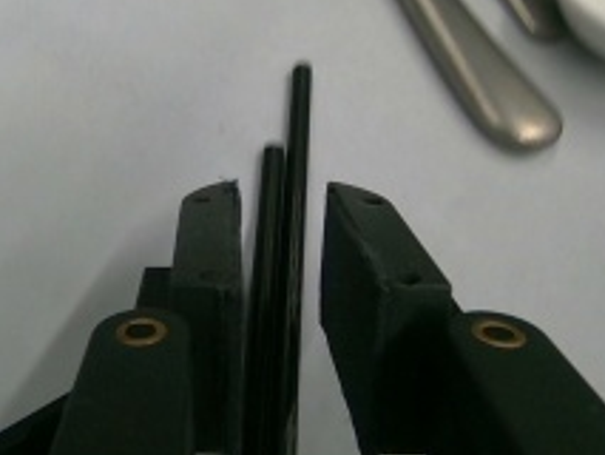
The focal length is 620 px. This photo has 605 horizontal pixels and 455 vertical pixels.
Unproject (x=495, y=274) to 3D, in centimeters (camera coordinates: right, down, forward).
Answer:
(4.1, 1.0, 13.9)

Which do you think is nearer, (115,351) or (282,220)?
(115,351)

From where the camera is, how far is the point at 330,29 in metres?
0.157

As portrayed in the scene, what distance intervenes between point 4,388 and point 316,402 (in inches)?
2.23

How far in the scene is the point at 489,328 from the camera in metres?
0.071

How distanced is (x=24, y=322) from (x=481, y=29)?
0.424ft

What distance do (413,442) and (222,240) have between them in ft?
0.111

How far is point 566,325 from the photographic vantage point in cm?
13.8

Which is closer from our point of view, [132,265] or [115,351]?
[115,351]

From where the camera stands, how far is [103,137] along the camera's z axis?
132mm

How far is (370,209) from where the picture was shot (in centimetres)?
9.1

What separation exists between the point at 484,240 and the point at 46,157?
9.7 cm

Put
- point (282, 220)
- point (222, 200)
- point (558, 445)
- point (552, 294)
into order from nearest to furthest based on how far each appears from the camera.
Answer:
point (558, 445), point (222, 200), point (282, 220), point (552, 294)

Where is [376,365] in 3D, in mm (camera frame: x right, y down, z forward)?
(8, 16, 74)

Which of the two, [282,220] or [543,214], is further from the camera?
[543,214]

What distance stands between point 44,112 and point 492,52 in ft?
0.360

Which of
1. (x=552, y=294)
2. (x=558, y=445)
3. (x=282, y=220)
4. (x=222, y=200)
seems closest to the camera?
(x=558, y=445)

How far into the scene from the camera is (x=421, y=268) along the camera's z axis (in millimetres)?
76

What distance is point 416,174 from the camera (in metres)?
0.145

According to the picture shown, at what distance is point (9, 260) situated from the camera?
117 mm

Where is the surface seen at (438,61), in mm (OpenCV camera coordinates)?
(34, -42, 157)

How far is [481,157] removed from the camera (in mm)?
151

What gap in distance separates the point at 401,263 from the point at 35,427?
1.76 inches
